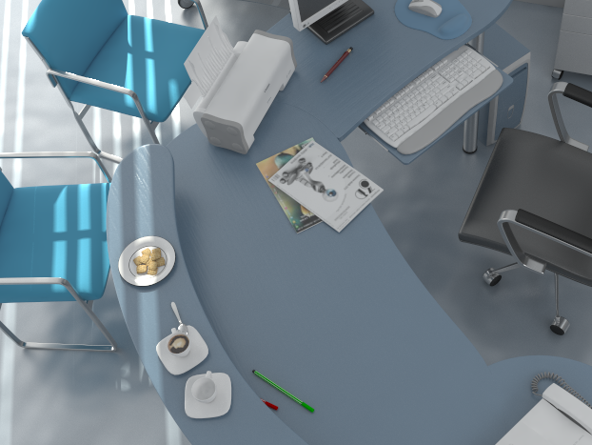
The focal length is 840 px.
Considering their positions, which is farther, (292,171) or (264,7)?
(264,7)

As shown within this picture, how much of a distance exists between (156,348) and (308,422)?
44cm

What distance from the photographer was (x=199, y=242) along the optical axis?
2.56m

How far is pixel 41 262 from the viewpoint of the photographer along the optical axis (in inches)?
120

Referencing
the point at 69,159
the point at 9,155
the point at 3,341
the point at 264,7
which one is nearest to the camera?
the point at 9,155

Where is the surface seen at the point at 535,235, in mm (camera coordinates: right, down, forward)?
(798, 43, 2772)

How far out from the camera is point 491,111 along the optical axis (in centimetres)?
334

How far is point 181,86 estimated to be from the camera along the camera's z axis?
11.2 feet

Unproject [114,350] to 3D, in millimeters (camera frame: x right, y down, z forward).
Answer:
(-689, 487, 3247)

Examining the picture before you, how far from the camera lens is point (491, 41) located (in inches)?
129

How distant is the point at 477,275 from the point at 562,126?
65 centimetres

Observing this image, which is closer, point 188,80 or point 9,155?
point 9,155

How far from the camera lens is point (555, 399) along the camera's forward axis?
2054 millimetres

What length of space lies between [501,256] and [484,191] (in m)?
0.45

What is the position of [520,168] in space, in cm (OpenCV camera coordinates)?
(78, -19, 291)

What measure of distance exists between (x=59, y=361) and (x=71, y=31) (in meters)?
1.28

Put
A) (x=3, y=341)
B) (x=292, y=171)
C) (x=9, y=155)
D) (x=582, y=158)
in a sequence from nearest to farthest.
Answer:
(x=292, y=171) → (x=582, y=158) → (x=9, y=155) → (x=3, y=341)

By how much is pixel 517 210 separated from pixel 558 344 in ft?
1.84

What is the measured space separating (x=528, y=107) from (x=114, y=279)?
2.07m

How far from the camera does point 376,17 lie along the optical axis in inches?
117

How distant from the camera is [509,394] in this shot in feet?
7.09

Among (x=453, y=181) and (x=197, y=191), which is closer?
(x=197, y=191)

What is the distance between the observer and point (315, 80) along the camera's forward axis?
112 inches
